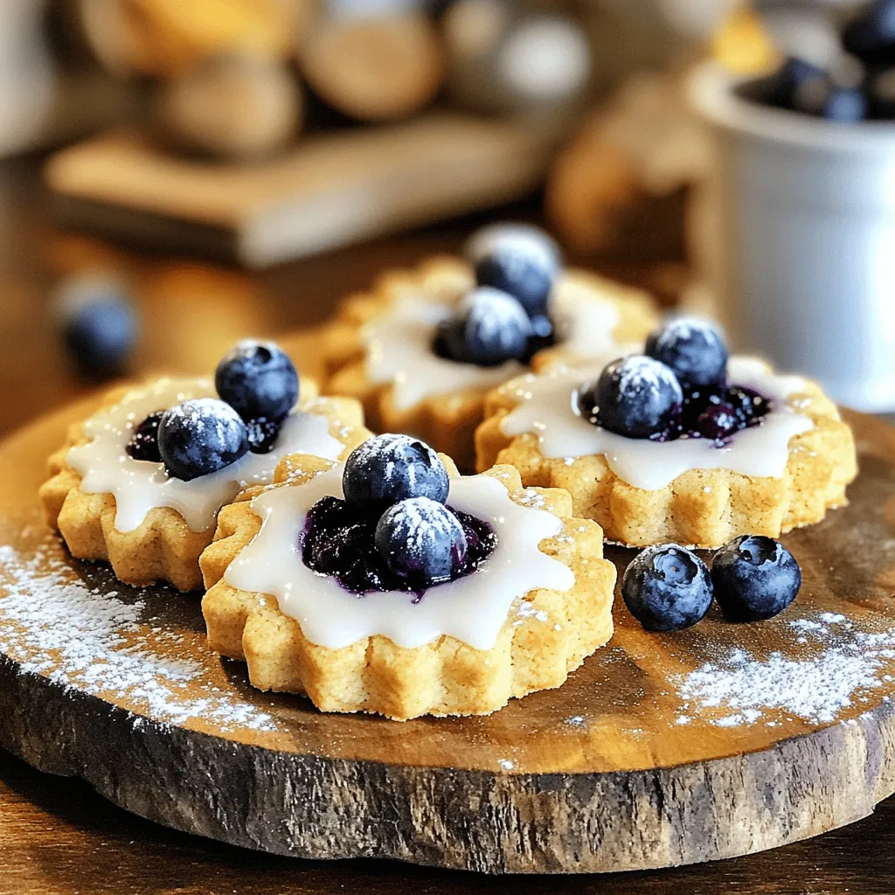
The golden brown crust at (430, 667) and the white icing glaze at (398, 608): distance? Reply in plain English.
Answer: That's roughly 1.0 centimeters.
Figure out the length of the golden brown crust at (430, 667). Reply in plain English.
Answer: My estimate is 6.1 centimeters.
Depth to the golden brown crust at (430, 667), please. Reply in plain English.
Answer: The depth is 30.8 centimeters.
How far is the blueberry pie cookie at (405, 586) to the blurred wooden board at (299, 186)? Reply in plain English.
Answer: I'd say 35.5 centimeters.
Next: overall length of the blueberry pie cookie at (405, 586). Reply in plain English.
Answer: Estimated 6.3 centimeters.
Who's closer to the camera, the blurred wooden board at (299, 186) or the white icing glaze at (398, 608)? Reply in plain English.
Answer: The white icing glaze is the nearer one.
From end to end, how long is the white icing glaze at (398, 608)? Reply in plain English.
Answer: It comes to about 5.3 centimeters.
